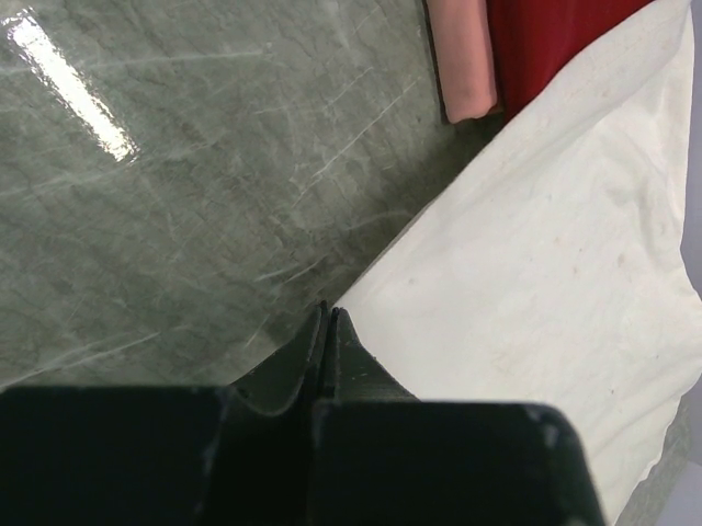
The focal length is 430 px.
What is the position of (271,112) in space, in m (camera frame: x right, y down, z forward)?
(-0.035, -0.070, 0.194)

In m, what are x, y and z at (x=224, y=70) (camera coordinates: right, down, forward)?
(-0.052, -0.082, 0.178)

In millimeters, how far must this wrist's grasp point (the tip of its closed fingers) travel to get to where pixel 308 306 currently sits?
80

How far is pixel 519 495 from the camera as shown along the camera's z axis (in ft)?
0.096

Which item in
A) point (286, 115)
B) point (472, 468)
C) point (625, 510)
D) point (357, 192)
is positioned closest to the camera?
point (472, 468)

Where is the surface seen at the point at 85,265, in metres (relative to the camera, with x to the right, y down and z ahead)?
(-0.101, 0.000, 0.163)

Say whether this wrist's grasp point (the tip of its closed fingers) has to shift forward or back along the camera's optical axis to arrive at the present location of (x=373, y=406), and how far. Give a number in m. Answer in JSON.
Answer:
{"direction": "back", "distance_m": 0.116}

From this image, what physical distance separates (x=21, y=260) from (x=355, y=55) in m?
0.171

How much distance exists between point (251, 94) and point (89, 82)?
6.2cm

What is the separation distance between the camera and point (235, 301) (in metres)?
0.202

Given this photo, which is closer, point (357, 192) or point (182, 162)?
point (182, 162)

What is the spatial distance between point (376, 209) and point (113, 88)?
0.137 m

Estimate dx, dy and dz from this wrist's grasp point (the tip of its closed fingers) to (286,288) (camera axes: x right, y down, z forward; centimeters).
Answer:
(-2.6, -0.6, 6.8)

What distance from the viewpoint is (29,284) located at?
0.504 feet

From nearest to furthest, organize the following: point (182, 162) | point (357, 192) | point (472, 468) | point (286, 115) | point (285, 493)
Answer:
point (472, 468), point (285, 493), point (182, 162), point (286, 115), point (357, 192)

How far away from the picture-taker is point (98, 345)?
17.1 centimetres

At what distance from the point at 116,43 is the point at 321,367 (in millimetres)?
143

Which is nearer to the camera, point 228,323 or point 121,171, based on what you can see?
point 121,171

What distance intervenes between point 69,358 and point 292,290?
9.9cm

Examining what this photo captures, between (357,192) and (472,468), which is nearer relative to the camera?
(472,468)

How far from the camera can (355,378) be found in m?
0.086

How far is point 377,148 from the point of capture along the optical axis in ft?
0.765

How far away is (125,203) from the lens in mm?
167

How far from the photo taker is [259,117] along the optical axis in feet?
0.628

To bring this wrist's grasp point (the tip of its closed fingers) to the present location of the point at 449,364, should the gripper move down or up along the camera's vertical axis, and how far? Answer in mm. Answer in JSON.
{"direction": "down", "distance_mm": 54}

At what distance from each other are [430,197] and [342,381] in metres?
0.199

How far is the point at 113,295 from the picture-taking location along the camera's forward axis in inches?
6.72
